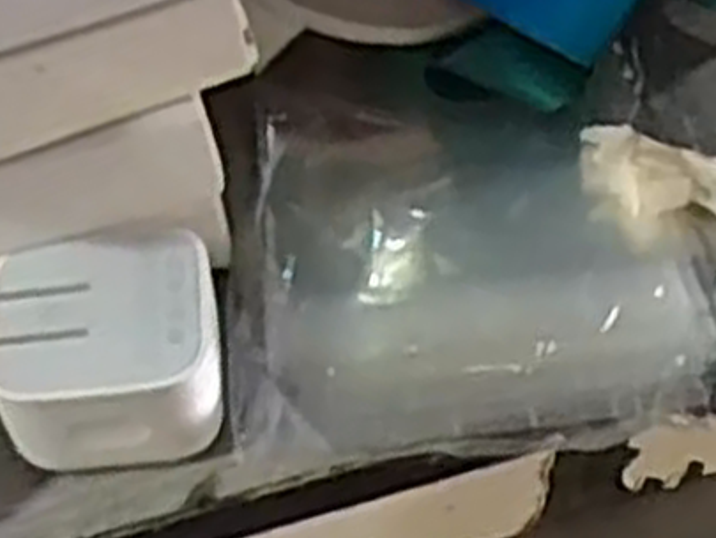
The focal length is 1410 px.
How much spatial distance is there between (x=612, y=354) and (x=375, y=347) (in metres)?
0.052

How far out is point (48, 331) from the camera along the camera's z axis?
28.7 cm

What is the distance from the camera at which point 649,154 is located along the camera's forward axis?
1.089ft

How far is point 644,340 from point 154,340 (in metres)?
0.104

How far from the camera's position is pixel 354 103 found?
0.367 metres

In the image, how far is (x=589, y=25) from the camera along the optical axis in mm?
358

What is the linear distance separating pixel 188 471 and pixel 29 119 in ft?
0.255

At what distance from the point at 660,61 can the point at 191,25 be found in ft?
0.464

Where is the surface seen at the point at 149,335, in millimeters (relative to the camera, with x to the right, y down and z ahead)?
(-42, 13, 284)

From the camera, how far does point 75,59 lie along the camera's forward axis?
0.938 ft

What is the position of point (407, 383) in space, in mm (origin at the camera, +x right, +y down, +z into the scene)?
(11, 25, 302)

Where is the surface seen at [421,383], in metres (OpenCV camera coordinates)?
(0.014, 0.025, 0.302)

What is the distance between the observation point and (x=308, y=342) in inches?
12.20

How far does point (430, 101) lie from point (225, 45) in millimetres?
81

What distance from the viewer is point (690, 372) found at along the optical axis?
0.972 feet

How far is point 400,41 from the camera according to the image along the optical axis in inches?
14.16

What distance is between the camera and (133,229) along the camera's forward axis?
308 mm
